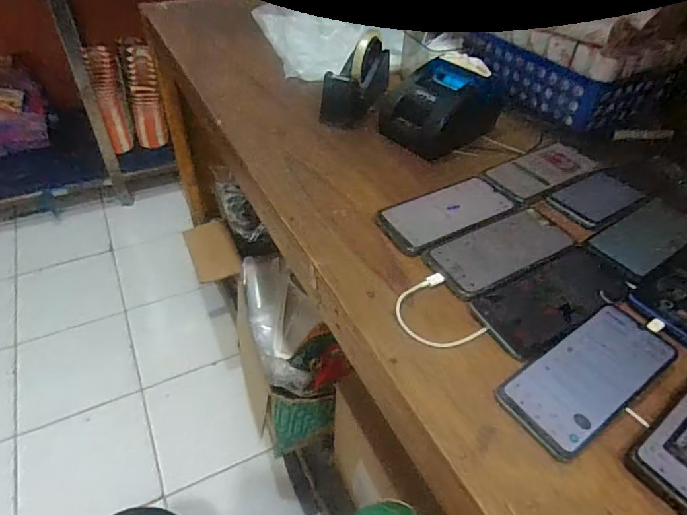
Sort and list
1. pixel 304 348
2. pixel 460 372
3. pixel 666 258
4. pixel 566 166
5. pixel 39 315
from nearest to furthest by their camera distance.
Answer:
pixel 460 372, pixel 666 258, pixel 566 166, pixel 304 348, pixel 39 315

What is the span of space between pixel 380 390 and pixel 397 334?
0.057 m

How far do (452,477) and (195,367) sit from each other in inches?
42.48

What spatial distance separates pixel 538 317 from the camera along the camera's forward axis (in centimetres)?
45.6

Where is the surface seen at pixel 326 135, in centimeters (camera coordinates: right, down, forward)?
(-2.6, -18.9, 71.8)

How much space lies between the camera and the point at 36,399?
122.7 centimetres

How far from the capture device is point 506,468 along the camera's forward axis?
36.3cm

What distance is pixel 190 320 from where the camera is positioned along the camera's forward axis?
139.8 centimetres

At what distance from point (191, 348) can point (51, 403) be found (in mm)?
374

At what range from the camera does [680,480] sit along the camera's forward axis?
1.134 ft

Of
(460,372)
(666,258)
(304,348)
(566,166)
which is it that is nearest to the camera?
(460,372)

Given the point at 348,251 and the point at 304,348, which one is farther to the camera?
the point at 304,348

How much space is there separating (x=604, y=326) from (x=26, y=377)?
138.7 centimetres

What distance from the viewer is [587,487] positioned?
1.150 ft

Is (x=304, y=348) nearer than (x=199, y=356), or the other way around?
(x=304, y=348)

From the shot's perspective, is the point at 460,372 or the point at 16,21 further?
the point at 16,21

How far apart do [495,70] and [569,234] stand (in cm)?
39.5

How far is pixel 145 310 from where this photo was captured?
1393 millimetres

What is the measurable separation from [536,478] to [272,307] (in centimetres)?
72.7

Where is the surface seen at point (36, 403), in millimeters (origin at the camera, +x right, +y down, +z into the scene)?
(-810, 386, 1217)

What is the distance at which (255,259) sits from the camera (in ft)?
3.373

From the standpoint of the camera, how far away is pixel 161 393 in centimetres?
122.3

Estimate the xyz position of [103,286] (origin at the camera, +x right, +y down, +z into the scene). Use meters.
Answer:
(-0.828, 0.099, 1.595)
